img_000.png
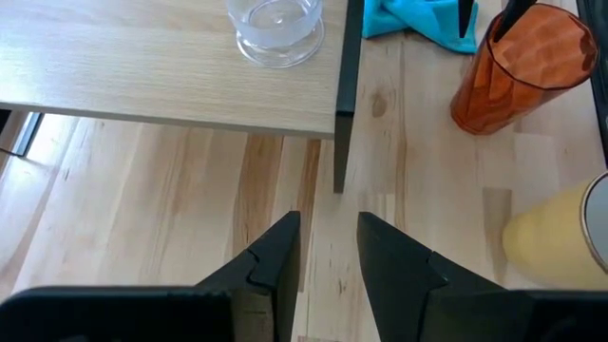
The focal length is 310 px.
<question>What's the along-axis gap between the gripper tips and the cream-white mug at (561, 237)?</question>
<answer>4.2 inches.</answer>
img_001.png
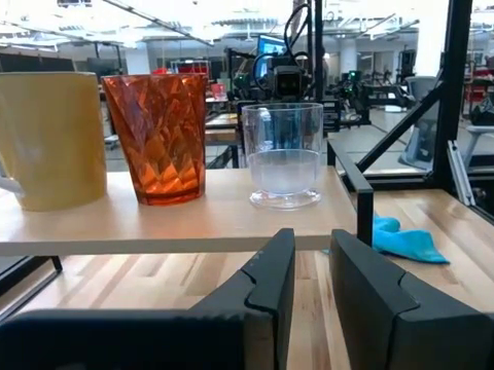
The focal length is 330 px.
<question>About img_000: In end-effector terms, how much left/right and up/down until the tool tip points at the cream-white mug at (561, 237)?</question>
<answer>Right: 7.3 inches; down: 2.8 inches.</answer>
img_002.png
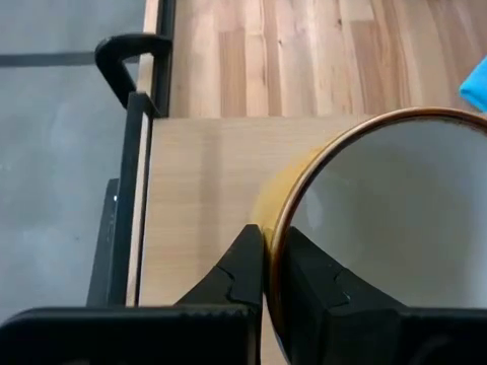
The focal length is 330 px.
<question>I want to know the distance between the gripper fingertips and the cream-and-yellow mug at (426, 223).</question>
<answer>2.6 inches.</answer>
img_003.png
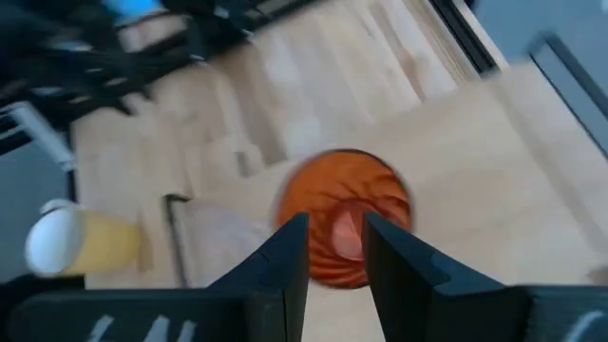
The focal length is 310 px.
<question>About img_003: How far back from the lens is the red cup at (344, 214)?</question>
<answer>7.8 inches.</answer>
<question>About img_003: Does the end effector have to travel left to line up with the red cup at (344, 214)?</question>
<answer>No.</answer>
